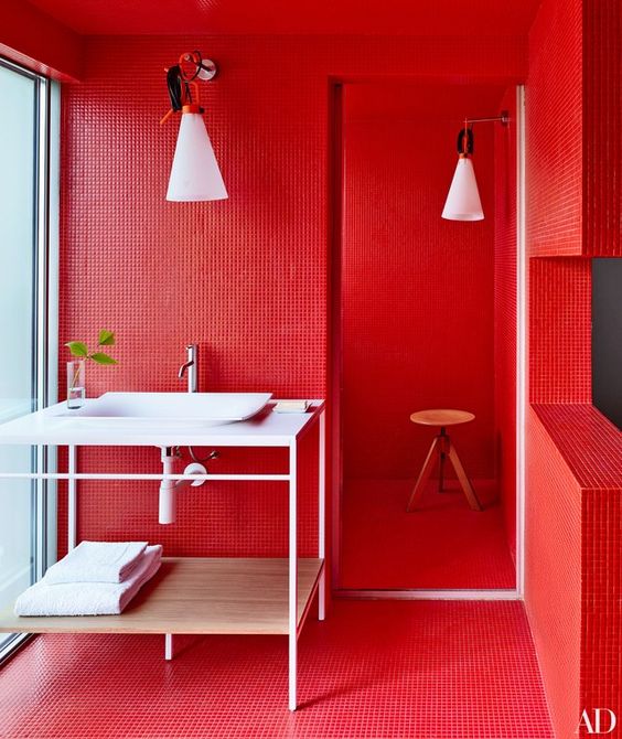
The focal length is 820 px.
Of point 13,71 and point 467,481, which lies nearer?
point 13,71

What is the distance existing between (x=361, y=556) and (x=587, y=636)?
2138 millimetres

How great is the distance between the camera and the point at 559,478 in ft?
8.41

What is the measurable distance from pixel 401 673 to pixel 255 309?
161 centimetres

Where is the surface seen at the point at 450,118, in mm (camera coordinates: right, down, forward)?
(910, -1637, 5344)

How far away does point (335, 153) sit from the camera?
3.67m

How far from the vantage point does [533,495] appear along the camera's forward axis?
331 centimetres

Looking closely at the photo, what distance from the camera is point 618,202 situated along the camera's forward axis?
2496 millimetres

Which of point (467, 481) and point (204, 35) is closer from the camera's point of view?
point (204, 35)

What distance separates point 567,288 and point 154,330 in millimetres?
1776

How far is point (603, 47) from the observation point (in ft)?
8.13

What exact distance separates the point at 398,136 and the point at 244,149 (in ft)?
6.81

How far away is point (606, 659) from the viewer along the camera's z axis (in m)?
2.18

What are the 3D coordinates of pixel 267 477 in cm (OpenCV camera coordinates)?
(-14, 36, 271)

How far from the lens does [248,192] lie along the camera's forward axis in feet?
11.7

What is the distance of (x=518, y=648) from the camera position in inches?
127

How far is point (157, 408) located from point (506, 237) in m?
2.17

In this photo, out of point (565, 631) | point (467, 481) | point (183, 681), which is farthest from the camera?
point (467, 481)

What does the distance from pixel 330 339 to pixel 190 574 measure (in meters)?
1.19

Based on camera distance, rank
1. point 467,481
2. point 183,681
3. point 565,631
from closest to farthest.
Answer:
point 565,631 → point 183,681 → point 467,481

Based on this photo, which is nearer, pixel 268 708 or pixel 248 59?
pixel 268 708

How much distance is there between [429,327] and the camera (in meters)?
5.51

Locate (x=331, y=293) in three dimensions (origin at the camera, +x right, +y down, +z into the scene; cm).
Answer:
(9, -34, 371)
